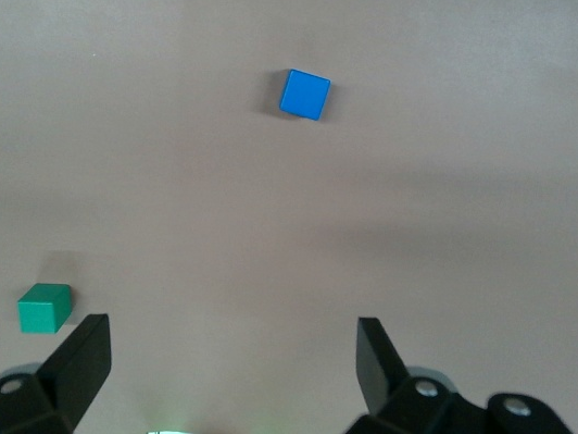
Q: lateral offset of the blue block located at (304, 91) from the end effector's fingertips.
The lateral move that lines the hand up with the blue block located at (304, 91) is 0.060 m right.
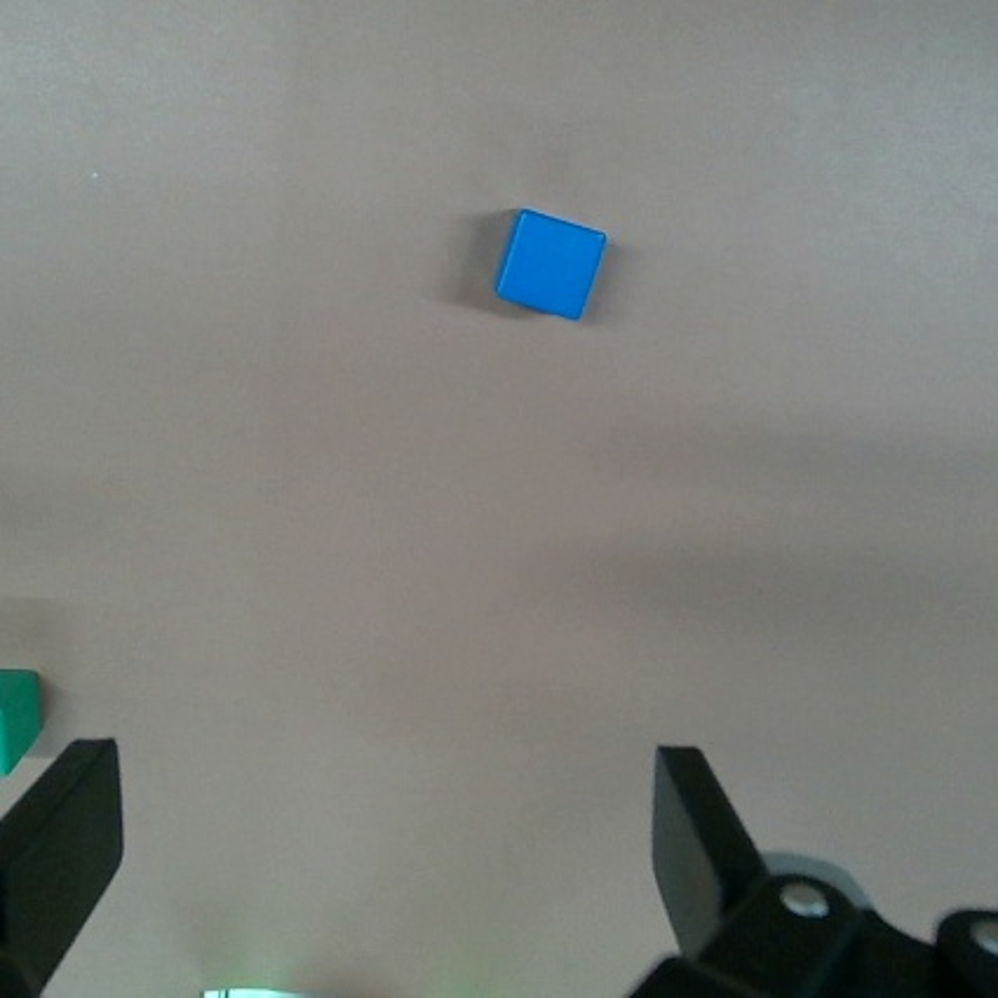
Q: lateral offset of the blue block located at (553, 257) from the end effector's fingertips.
The lateral move that lines the hand up with the blue block located at (553, 257) is 0.066 m right.
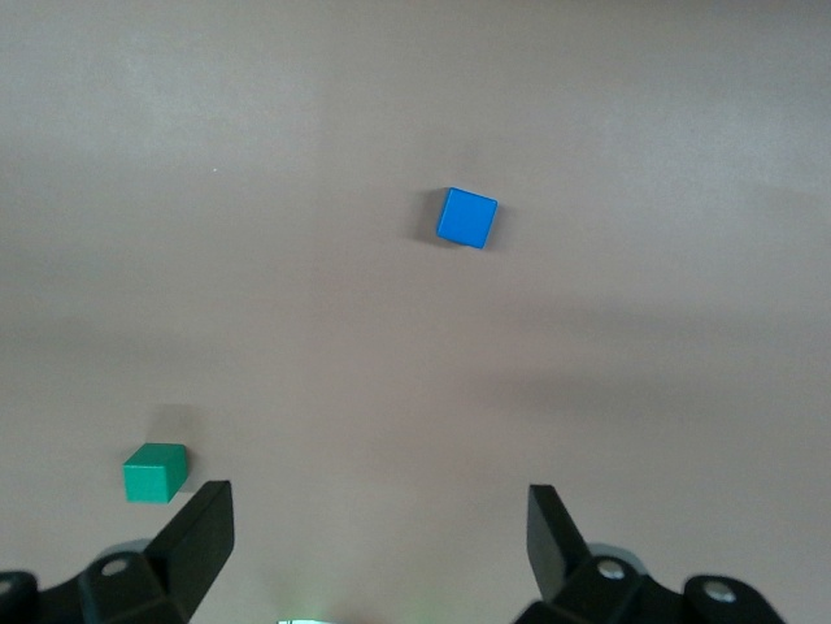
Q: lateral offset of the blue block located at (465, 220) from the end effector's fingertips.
The lateral move that lines the hand up with the blue block located at (465, 220) is 0.060 m right.
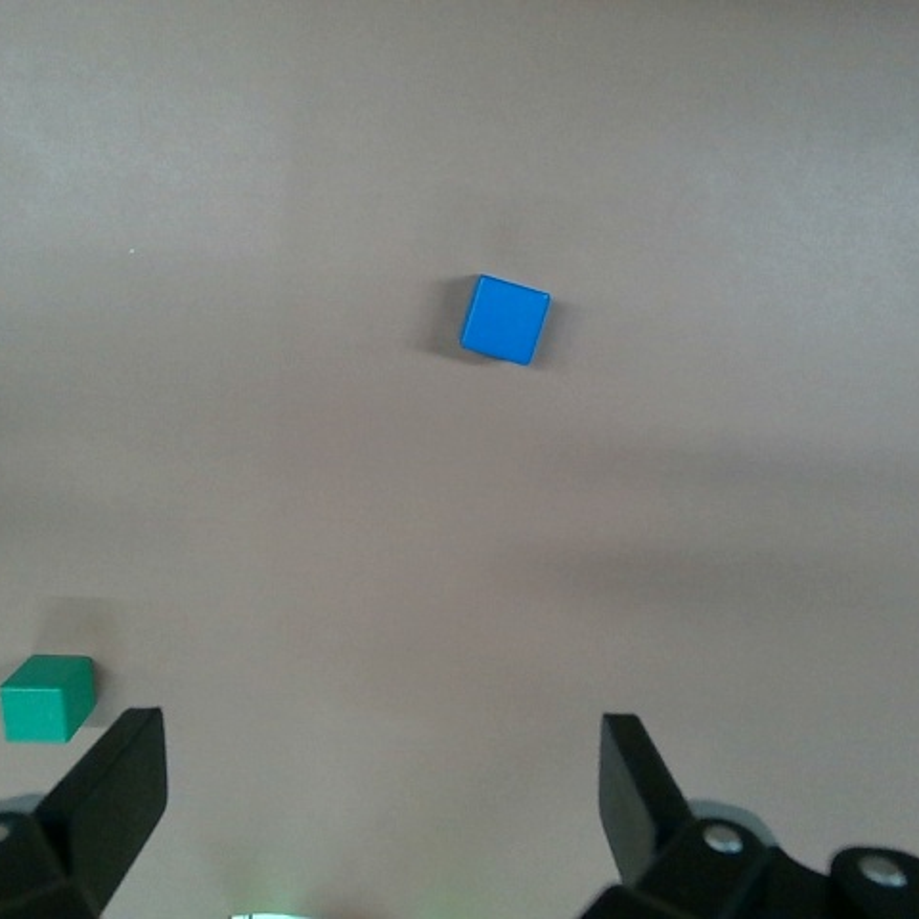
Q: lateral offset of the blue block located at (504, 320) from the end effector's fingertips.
The lateral move that lines the hand up with the blue block located at (504, 320) is 0.057 m right.
